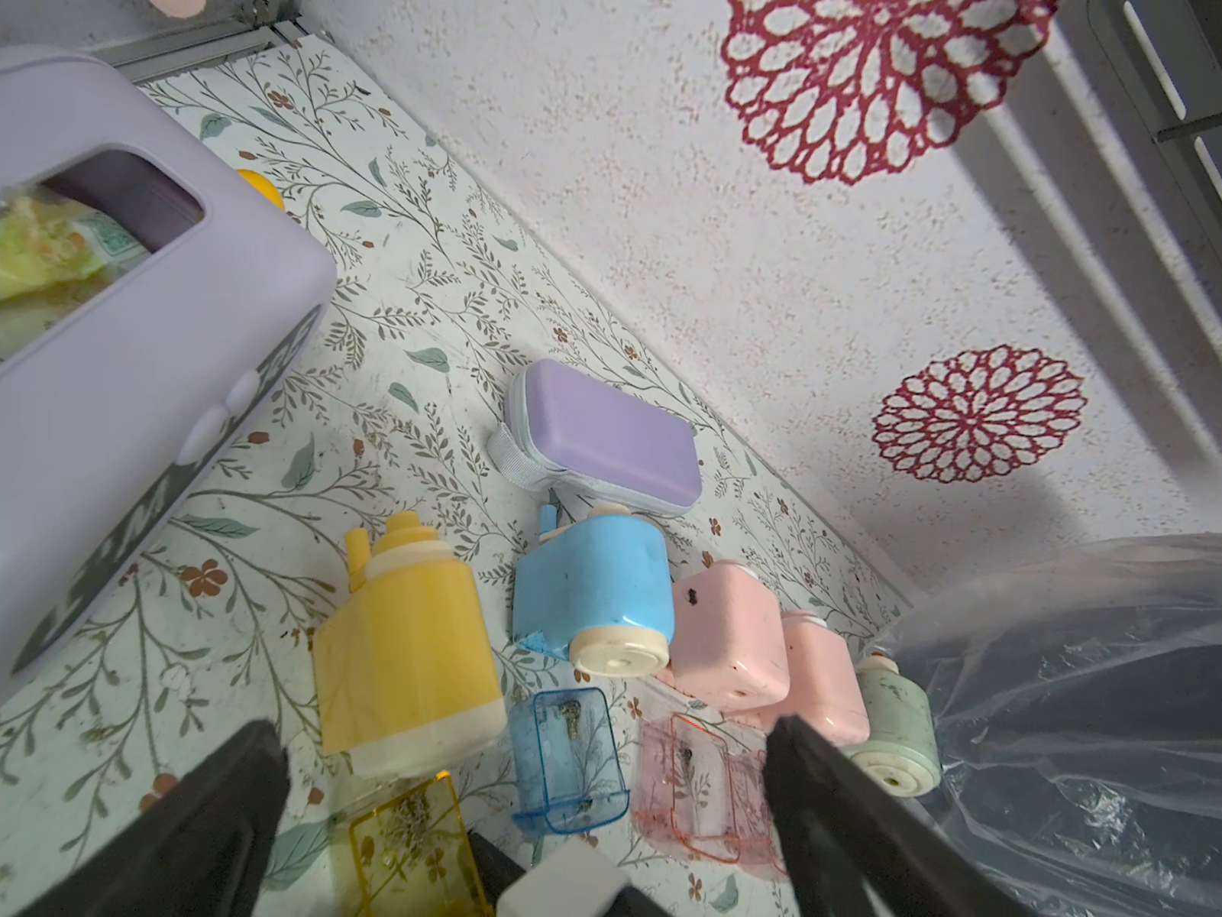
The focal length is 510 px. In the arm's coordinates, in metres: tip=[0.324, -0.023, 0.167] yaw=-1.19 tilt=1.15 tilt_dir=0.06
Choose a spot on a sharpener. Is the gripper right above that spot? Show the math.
Sharpener: pixel (406, 650)
Where the gripper would land: (370, 771)
Gap right in the picture ≈ 0.003 m
Gap up in the picture ≈ 0.032 m
Picture right, in the arm's axes = (cos(yaw), sin(yaw)) = (cos(-1.19), sin(-1.19)) = (0.372, -0.928)
Picture up, in the arm's axes = (-sin(yaw), cos(yaw)) = (0.928, 0.372)
Move = gap right * picture right + gap up * picture up = 0.003 * (0.372, -0.928) + 0.032 * (0.928, 0.372) = (0.031, 0.009) m
Goal = tip + move = (0.324, -0.023) + (0.031, 0.009) = (0.355, -0.014) m
Length of the move = sqrt(0.031^2 + 0.009^2) = 0.032 m
Lined up (within 0.02 m)? 0.032 >= 0.02, so no
